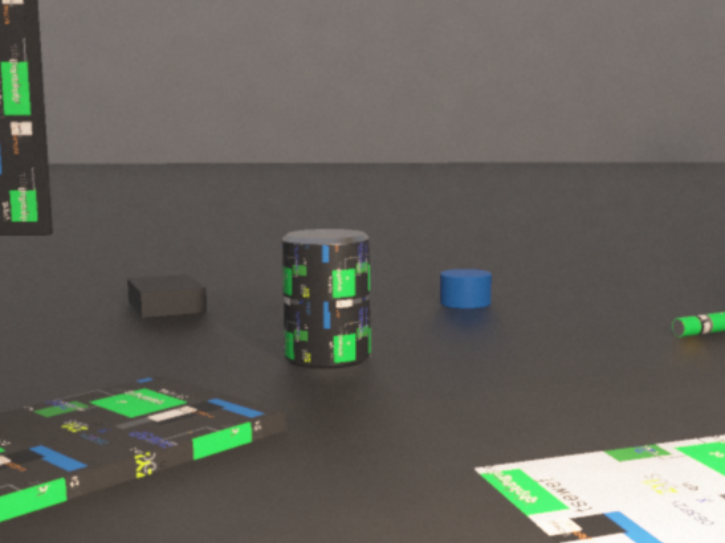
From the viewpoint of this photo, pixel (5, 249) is 1.573 m away.
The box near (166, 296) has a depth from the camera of 1.038 m.
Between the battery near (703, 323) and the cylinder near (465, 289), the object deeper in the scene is the cylinder.
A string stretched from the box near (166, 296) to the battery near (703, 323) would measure 0.546 m.
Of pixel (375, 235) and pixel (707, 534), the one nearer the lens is pixel (707, 534).
